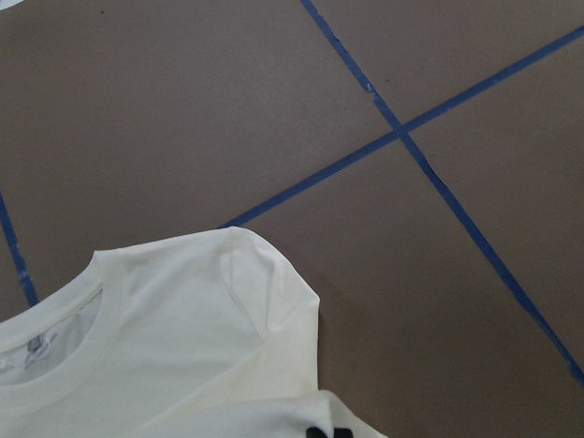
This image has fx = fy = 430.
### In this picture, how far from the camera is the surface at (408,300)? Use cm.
38.2

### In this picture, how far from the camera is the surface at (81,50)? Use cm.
51.0

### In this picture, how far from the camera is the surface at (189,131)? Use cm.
46.0

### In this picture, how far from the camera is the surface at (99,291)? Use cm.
41.1

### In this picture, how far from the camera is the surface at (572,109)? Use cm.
42.4

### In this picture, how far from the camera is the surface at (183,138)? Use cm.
45.8

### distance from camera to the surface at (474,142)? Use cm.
42.3

